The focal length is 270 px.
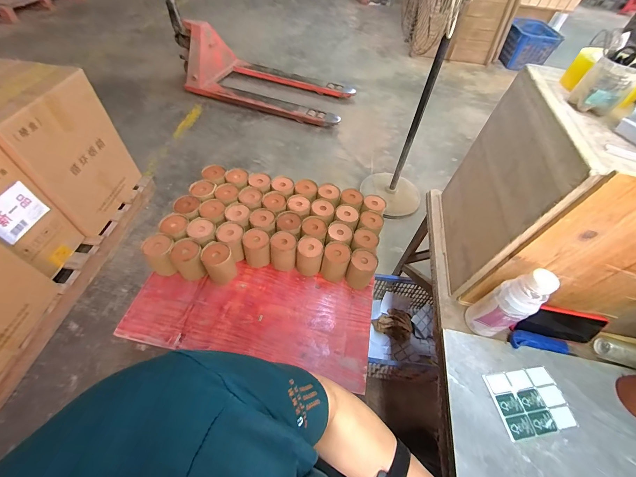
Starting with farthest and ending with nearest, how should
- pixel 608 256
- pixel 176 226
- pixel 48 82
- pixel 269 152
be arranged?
pixel 269 152 > pixel 48 82 > pixel 176 226 > pixel 608 256

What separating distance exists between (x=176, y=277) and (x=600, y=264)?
989 millimetres

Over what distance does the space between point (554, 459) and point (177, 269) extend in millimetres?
929

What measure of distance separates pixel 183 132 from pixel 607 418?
2479mm

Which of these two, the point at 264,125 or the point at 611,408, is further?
the point at 264,125

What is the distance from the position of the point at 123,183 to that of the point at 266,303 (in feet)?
3.812

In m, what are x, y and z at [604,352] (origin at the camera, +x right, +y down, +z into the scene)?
(0.578, 0.229, 0.554)

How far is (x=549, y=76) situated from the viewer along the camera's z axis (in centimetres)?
50.6

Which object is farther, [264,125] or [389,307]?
[264,125]

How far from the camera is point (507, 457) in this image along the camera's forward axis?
45.0 centimetres

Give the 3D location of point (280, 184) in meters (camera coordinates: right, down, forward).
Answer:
(-0.136, -0.196, 1.003)

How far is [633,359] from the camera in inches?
21.18

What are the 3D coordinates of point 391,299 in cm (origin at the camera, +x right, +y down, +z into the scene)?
(32.5, 26.8, 121.6)

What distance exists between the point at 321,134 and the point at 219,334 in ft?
5.891

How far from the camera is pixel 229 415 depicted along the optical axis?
0.152m

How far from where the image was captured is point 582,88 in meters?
0.420

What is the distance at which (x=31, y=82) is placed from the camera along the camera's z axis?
3.361 ft

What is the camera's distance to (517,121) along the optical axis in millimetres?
513

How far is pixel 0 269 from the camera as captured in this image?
0.917 metres

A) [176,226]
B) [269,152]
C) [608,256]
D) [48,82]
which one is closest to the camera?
[608,256]

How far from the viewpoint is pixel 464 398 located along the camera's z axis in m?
0.491

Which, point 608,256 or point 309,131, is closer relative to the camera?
point 608,256

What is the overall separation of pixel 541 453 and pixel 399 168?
4.544 ft
